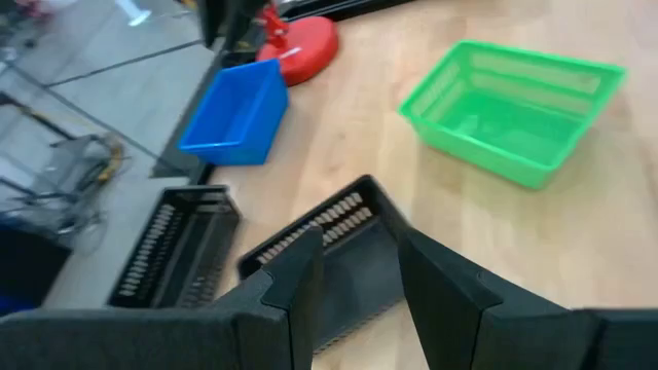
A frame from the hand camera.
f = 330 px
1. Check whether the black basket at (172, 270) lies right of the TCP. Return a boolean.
false
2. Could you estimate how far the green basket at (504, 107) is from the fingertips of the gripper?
approximately 31.5 centimeters
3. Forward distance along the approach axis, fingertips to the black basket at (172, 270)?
approximately 25.7 centimeters
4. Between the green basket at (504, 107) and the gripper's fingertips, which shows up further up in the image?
the green basket at (504, 107)
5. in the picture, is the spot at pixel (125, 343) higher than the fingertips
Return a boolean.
false
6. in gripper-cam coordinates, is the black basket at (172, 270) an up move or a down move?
down
